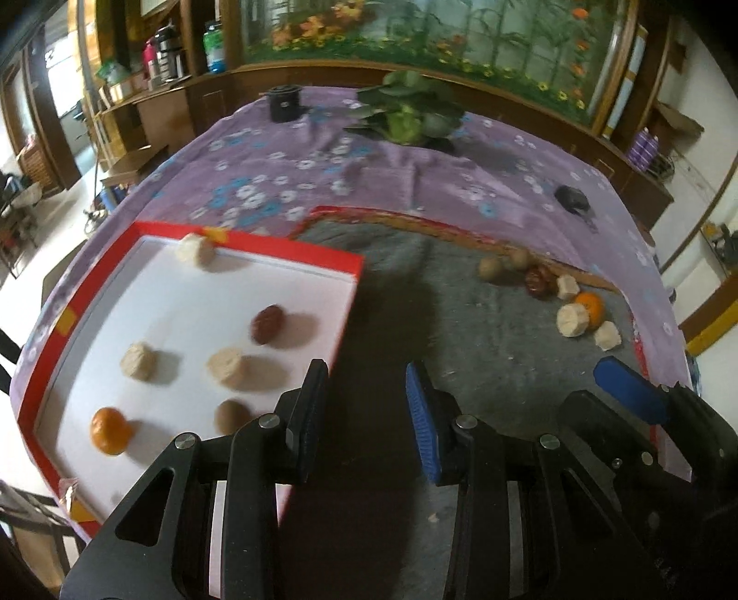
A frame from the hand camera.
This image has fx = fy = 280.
Q: In top-left-origin pixel coordinates, is the y of the brown round fruit at 233,416 minus the y of the dark red date positive or negative?
[A] negative
[B] positive
A: [B]
Q: Sorting by position in the frame with the lowest in the image listed first, which of the brown round fruit at 233,416 or the dark red date comes first?
[A] the dark red date
[B] the brown round fruit
A: [B]
Q: If this photo were rotated a quarter turn anticlockwise, which part would the brown round fruit at 233,416 end up in, bottom or top?
[A] bottom
[B] top
A: [A]
